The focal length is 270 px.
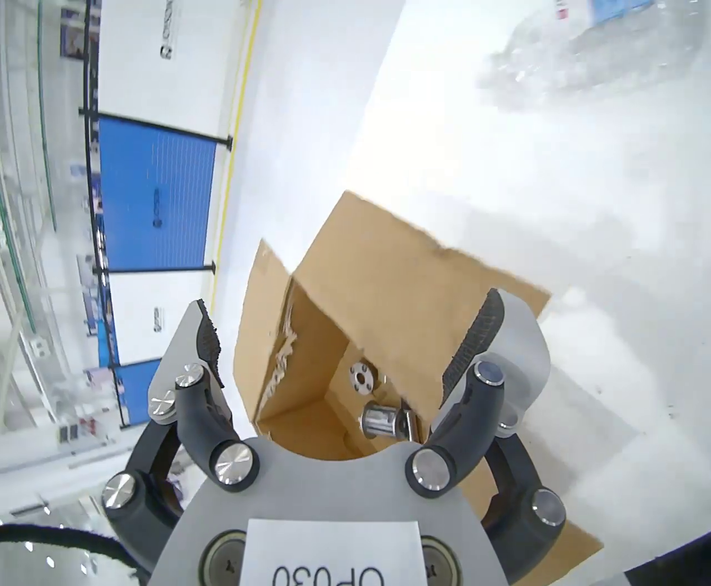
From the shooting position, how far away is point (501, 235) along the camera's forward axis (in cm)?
28.7

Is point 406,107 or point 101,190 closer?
point 406,107

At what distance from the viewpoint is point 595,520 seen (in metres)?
0.21

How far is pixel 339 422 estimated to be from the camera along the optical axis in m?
0.50

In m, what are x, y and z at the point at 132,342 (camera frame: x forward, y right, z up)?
(3.080, -2.484, -0.768)

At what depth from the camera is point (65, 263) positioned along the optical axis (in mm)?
2823

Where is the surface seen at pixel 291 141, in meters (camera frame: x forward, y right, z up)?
(1.788, -0.336, 0.934)

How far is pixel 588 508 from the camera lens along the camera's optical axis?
0.720ft

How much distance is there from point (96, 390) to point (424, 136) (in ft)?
17.54

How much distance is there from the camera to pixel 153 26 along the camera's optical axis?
182.5 centimetres

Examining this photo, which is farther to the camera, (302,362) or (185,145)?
(185,145)

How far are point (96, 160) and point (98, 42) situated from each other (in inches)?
34.56

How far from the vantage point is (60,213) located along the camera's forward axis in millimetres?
2550

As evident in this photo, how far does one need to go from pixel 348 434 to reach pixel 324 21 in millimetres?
2028

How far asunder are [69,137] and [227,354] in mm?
2569

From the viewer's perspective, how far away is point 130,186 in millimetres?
2312

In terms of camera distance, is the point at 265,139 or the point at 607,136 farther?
the point at 265,139

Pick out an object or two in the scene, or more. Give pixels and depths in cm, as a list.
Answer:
- flange (359, 379): 44.9 cm
